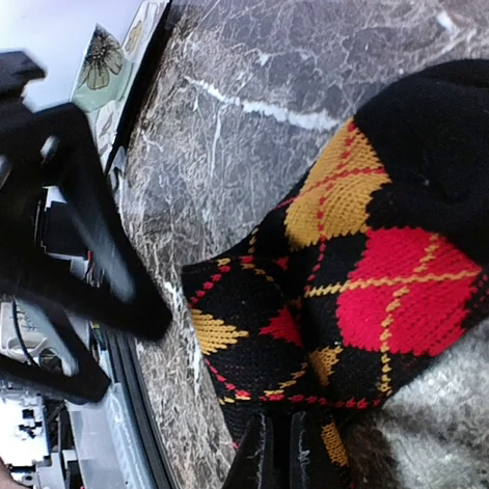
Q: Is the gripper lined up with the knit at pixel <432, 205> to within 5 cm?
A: nope
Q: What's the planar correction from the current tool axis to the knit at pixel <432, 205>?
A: right by 34 mm; up by 64 mm
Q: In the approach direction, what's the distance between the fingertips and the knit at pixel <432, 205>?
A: about 10 mm
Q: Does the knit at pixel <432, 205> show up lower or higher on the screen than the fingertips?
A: higher
